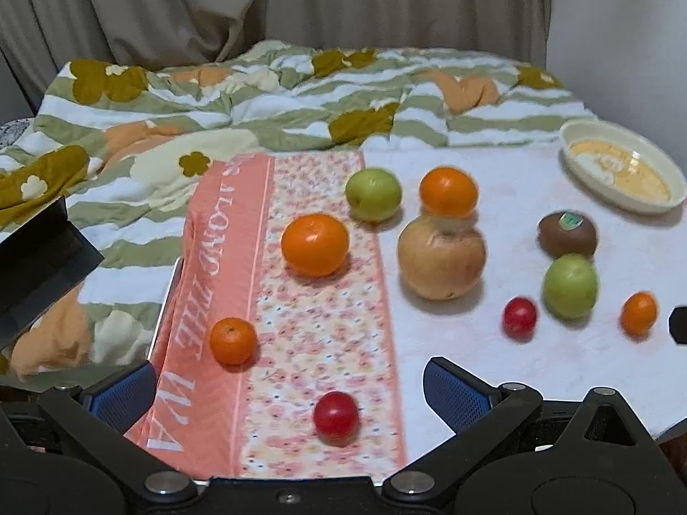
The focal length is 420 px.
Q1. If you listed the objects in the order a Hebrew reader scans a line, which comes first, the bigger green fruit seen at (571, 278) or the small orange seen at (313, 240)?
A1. the bigger green fruit

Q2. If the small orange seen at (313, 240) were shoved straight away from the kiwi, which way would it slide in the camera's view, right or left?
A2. left

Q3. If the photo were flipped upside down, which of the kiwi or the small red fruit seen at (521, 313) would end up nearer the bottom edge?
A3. the kiwi

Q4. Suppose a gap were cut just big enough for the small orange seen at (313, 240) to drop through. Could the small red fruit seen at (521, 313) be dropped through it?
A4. yes

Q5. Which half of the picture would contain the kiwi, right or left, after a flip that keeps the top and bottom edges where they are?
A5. left

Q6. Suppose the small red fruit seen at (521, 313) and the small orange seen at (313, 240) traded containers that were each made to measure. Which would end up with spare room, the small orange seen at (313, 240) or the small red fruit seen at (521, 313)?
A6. the small red fruit

